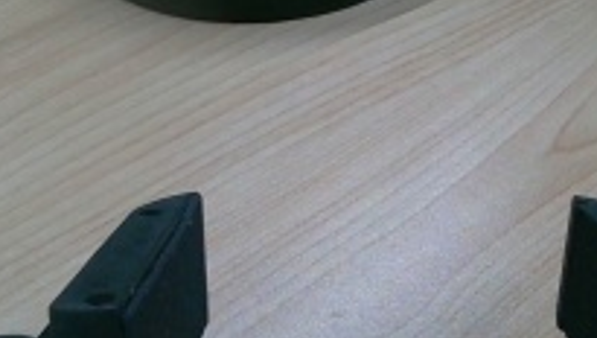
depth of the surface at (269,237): 6 inches
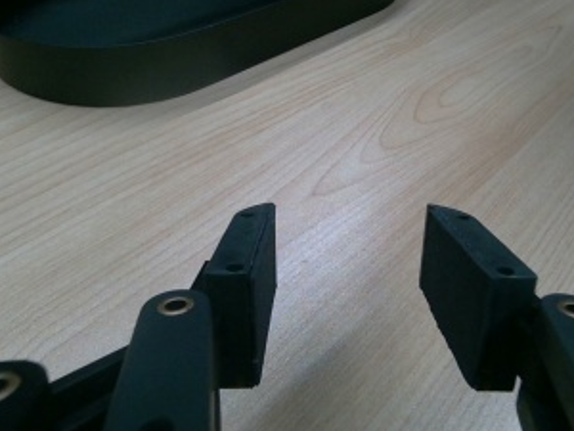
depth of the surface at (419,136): 8 inches
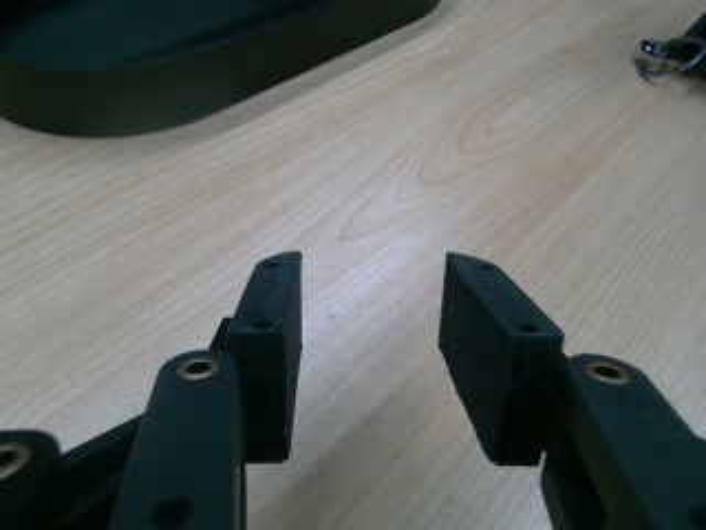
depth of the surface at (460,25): 11 inches
